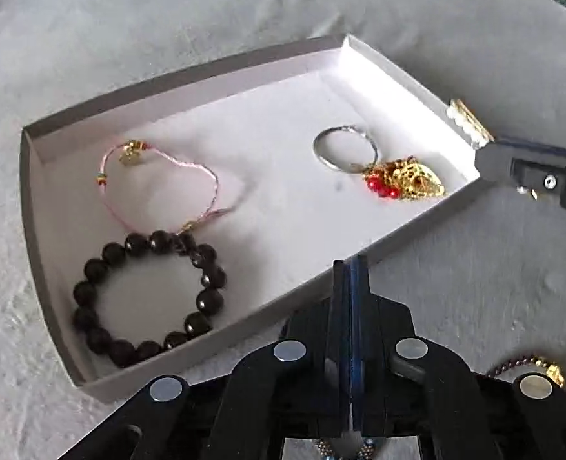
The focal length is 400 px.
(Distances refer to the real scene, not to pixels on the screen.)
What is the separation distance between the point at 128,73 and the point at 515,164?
12.84 inches

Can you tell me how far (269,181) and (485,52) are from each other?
36.2cm

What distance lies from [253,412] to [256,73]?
0.292 m

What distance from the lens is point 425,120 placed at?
0.961 ft

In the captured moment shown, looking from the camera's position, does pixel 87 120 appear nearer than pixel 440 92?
Yes

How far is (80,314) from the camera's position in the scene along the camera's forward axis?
0.187m

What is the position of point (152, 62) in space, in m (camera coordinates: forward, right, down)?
(0.341, -0.129, -0.152)

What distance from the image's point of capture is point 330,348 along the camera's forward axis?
8.6cm

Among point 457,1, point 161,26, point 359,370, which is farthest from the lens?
point 457,1

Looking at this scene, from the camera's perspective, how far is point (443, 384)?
6.9cm

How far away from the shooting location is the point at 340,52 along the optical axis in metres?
0.337

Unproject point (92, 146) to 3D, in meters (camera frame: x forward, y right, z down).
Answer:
(0.269, -0.144, -0.056)

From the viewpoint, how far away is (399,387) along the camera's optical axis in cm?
7.6

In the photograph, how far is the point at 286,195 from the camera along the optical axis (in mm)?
258

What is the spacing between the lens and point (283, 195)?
0.258m

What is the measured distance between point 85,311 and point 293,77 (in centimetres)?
25.4

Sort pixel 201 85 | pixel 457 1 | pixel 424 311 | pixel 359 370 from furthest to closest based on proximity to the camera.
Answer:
pixel 457 1
pixel 201 85
pixel 424 311
pixel 359 370

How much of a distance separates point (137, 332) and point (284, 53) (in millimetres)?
244

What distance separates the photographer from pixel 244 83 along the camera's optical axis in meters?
0.311

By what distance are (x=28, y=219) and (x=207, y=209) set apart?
113 millimetres

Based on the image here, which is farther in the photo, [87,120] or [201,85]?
[201,85]

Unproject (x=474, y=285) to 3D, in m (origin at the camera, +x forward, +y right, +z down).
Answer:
(0.227, 0.118, 0.038)

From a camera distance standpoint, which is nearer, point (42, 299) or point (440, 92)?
point (42, 299)
